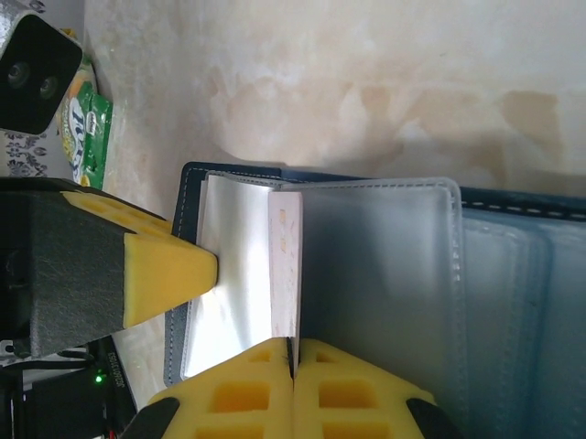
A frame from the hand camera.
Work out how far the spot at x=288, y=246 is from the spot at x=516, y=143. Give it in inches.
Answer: 2.1
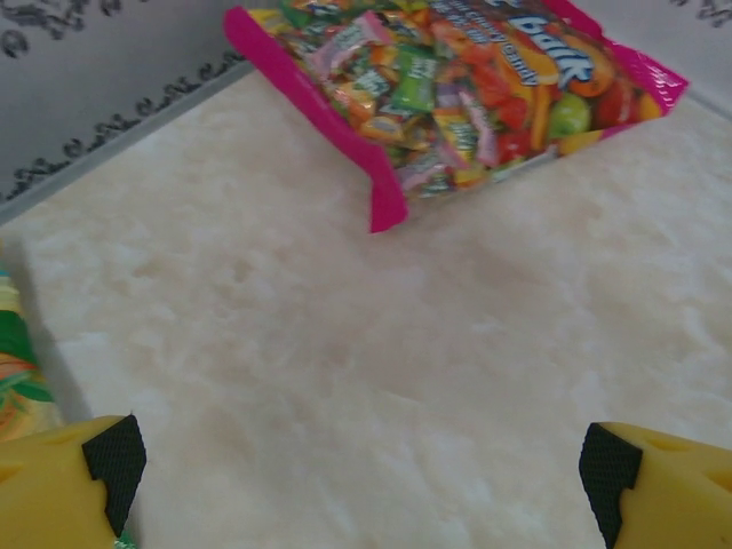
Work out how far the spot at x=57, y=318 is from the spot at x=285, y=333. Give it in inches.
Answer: 4.4
